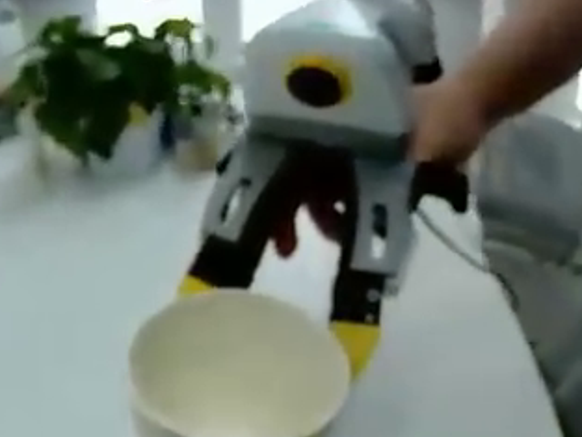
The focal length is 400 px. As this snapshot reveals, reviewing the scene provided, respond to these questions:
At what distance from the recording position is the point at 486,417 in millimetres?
267

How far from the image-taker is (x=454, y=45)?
4776 millimetres

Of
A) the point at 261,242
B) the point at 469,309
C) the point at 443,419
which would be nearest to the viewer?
the point at 261,242

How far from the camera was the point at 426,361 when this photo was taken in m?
0.321

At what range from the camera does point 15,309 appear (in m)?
0.330

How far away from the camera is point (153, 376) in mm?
107

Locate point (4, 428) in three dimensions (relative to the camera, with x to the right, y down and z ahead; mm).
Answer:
(-212, 151, 206)

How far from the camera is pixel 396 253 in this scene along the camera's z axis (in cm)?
17.6

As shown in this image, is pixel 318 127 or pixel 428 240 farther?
pixel 428 240

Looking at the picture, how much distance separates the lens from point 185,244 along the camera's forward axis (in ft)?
1.529

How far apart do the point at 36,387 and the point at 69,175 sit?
540mm

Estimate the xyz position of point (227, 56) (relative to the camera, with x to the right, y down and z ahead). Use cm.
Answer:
(-76.9, -223.7, 506.0)

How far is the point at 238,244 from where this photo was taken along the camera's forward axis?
0.187 metres

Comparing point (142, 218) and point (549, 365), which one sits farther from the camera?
point (142, 218)

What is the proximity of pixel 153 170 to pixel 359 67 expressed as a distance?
631 mm

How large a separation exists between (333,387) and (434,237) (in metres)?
0.465

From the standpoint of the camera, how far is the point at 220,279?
18.5 cm

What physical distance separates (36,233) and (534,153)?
1416 millimetres

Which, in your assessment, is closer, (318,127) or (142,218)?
(318,127)

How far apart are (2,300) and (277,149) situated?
35.5 centimetres

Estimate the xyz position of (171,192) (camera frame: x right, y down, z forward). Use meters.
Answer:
(-0.188, -0.045, 0.614)

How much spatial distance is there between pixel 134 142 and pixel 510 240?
3.829ft

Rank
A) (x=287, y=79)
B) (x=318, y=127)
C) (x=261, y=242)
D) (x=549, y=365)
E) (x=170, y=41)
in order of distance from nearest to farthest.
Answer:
(x=287, y=79) → (x=318, y=127) → (x=261, y=242) → (x=549, y=365) → (x=170, y=41)
